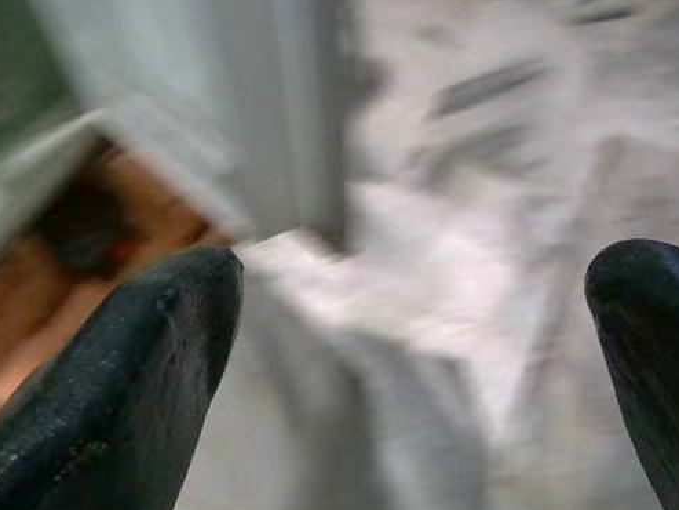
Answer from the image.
pixel (521, 310) depth estimate (meters) = 0.920
pixel (219, 258) vs pixel (519, 430) nearer camera = pixel (219, 258)
range to pixel (65, 308) (meters) = 0.881
distance from camera to pixel (48, 258) (meters) = 0.863
pixel (314, 408) depth (meters) = 0.846
camera depth of pixel (252, 407) (meters) = 0.849
distance pixel (65, 308) to pixel (252, 407) (meters) = 0.328
